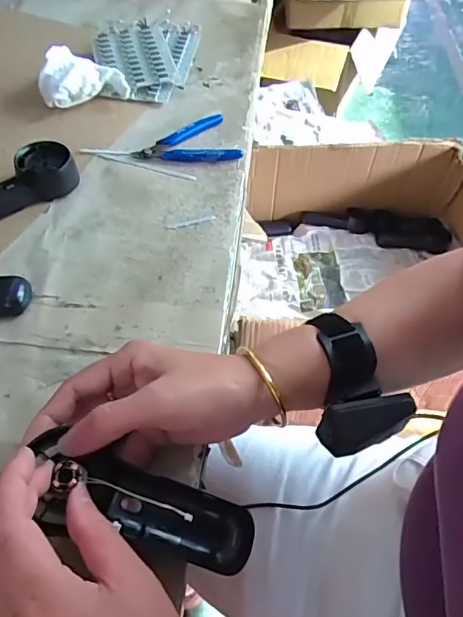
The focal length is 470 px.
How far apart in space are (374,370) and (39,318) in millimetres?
281

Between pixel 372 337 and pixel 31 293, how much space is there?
0.30 m

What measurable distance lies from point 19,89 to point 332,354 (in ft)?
1.85

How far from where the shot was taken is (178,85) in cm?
63.2

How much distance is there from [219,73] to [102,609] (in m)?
0.64

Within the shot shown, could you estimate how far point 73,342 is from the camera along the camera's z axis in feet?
1.31

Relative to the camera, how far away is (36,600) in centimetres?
20.0

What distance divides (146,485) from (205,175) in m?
0.35

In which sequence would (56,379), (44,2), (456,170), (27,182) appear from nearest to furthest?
(56,379)
(27,182)
(44,2)
(456,170)

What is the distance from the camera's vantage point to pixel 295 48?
1619 mm

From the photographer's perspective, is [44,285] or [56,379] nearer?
[56,379]

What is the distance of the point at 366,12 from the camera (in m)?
1.63

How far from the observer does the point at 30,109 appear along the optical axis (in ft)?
1.97

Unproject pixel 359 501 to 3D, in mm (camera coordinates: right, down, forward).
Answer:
(104, 157, 387)

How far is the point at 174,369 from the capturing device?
0.991 ft

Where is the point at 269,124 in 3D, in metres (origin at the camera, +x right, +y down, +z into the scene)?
(0.097, -0.467, 1.205)

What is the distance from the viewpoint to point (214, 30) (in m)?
0.73

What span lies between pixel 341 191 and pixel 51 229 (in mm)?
679

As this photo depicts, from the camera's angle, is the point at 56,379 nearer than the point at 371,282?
Yes

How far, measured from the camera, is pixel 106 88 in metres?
0.61

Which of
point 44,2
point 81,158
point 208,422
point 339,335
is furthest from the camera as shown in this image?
point 44,2

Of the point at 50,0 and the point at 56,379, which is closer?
the point at 56,379

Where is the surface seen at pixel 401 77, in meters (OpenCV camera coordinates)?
(0.748, -1.018, 2.088)
